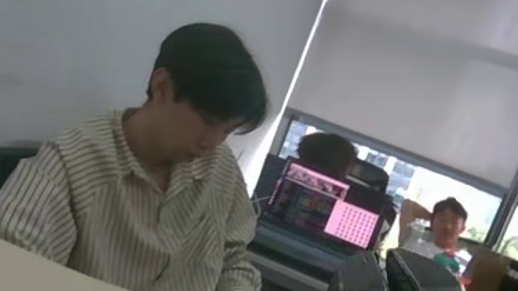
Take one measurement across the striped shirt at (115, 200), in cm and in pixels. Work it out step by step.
Real span ≈ 45.8 cm
Edge pixels: (17, 169), (248, 242)
Span in the image = √((248 − 17)² + (242 − 169)²) = 242 px
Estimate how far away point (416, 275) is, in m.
0.081
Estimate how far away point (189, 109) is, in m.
0.914
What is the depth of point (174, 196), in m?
1.013
